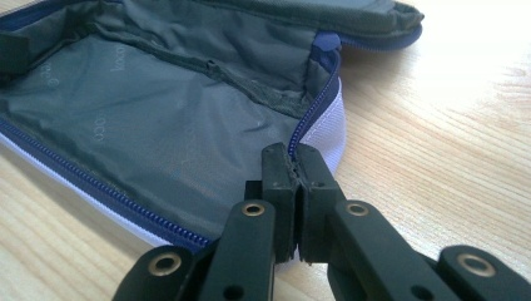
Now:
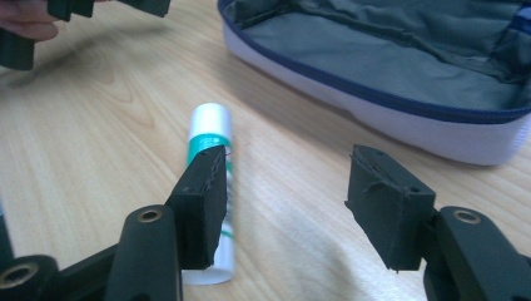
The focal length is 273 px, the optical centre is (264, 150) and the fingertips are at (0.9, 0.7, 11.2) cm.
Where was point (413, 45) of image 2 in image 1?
[223, 79]
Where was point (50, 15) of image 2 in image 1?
out of view
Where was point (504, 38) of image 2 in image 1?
[309, 69]
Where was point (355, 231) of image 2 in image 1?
out of view
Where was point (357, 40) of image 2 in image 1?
[159, 78]
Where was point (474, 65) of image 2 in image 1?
[286, 104]
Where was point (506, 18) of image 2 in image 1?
[306, 47]
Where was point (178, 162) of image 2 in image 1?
out of view
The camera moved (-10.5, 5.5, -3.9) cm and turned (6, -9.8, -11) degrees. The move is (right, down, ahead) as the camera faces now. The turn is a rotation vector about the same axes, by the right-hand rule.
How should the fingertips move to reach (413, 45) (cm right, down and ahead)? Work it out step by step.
Match in image 1: (223, 79)
Lens distortion: small
With the camera's turn undone = (223, 79) rotated by (-6, 9.8, 11) degrees = (281, 107)
Shift in x = 281 − 413 = -132 px
Pixels from centre = 281 − 264 = 17 px
Depth = (focal length × move right − pixels from centre × move ahead) / shift = (273 × (-10.5) − 17 × (-3.9)) / (-132) = (-2866.5 − (-66.3)) / (-132) = -2800.2 / (-132) = 21.2 cm
Right of the camera = (x − centre x) × depth / focal length = (413 − 264) × 21.2 / 273 = 11.6 cm
Down from the camera = (y − centre y) × depth / focal length = (45 − 150) × 21.2 / 273 = -8.2 cm
From the fingertips = (right, down, depth) − fingertips = (11.6, -8.2, 21.2) − (0.9, 0.7, 11.2) = (10.7, -8.9, 10.0) cm
Between the fingers? no
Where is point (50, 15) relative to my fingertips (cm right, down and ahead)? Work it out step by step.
Match in image 1: out of view, so can't triangulate
Depth by eye ≈ 20.2 cm
Right of the camera ≈ -16.0 cm
Down from the camera ≈ -10.0 cm
From the fingertips = (right, down, depth) − fingertips = (-16.0, -10.0, 20.2) − (0.9, 0.7, 11.2) = (-16.9, -10.7, 9.0) cm
Between the fingers? no
